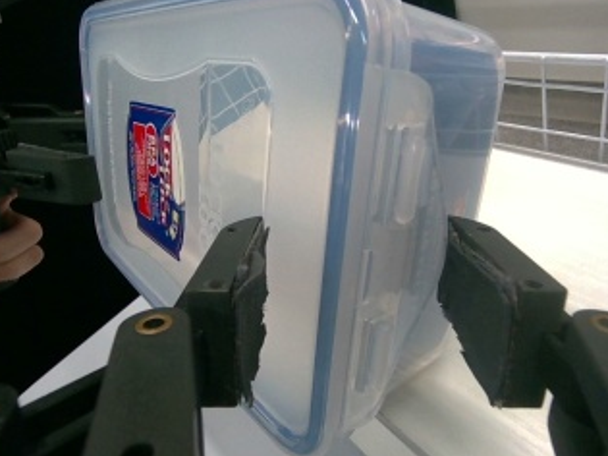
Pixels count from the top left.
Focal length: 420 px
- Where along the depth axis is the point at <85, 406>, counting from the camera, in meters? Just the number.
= 0.062
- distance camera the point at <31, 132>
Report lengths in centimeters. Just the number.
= 26.1
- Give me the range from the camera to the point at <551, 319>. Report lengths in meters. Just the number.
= 0.069
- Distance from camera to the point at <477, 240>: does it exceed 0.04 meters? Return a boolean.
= true
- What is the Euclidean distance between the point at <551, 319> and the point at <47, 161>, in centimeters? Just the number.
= 23.1
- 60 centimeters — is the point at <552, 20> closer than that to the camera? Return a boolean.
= false
